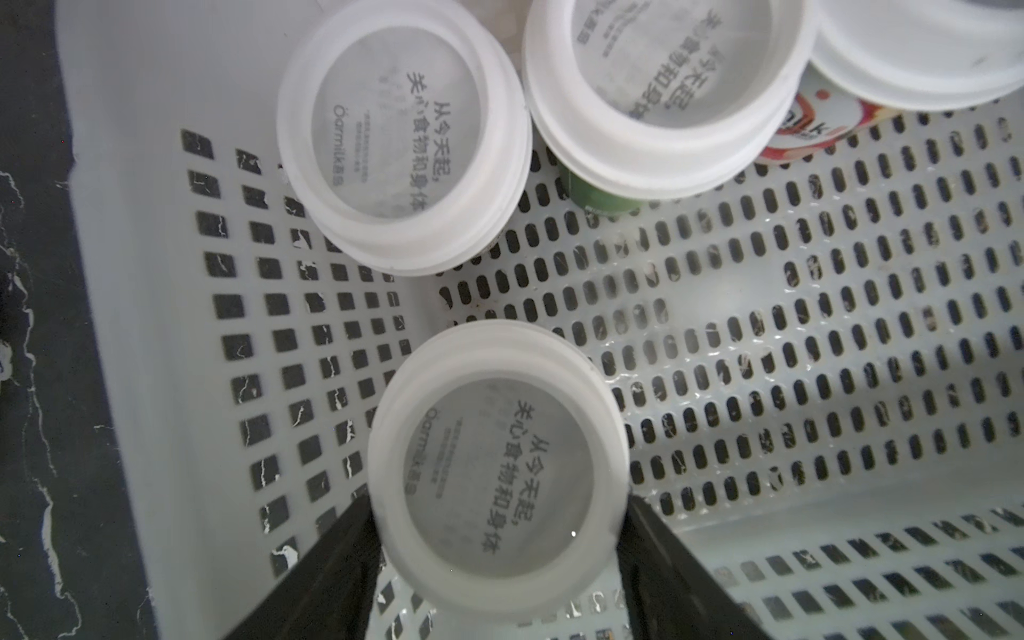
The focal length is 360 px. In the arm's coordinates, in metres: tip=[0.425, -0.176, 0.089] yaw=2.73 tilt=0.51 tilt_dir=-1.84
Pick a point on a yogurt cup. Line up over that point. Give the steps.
Yogurt cup: at (407, 132)
Spot straight below the gripper: (501, 515)
Offset right in the image ≈ -0.026 m
Offset up in the image ≈ 0.099 m
Image right, in the arm's axes = (cos(yaw), sin(yaw)) = (cos(2.73), sin(2.73)) = (-0.916, 0.400)
Image up, in the arm's axes = (-sin(yaw), cos(yaw)) = (-0.400, -0.916)
Move = offset right * image right + offset up * image up = -0.026 * (-0.916, 0.400) + 0.099 * (-0.400, -0.916) = (-0.016, -0.101) m
Target = tip + move = (0.425, -0.176) + (-0.016, -0.101) = (0.409, -0.277) m
Length of the move = sqrt((-0.016)^2 + (-0.101)^2) = 0.102 m
Lined up already (within 0.02 m)? 0.102 >= 0.02, so no
